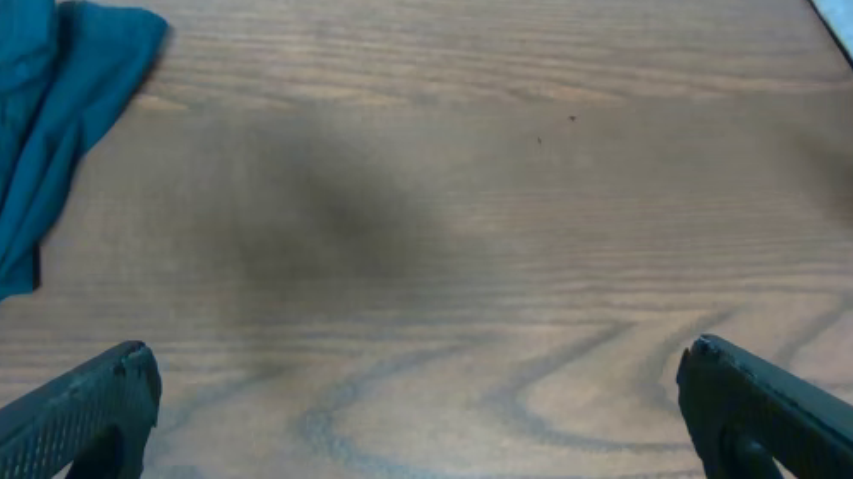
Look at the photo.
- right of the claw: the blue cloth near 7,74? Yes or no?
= no
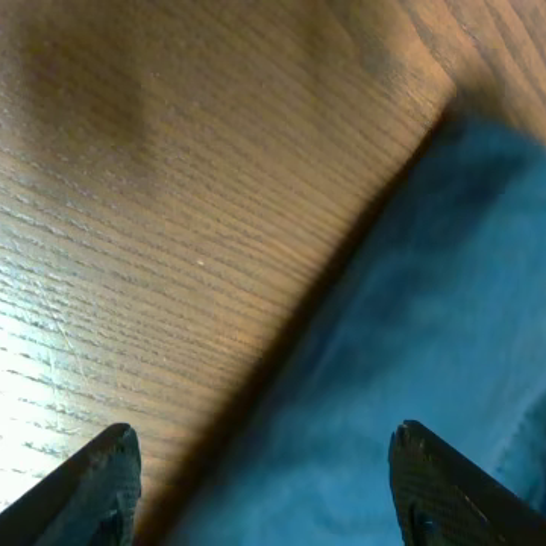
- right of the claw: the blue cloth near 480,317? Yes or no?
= yes
